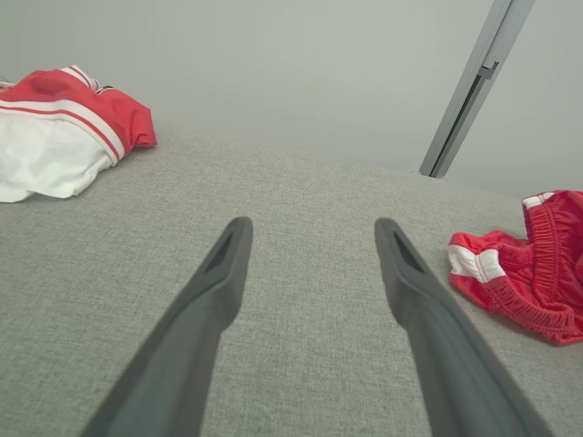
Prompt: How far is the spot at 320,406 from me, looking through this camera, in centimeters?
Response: 17.4

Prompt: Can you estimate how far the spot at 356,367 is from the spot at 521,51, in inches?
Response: 26.9

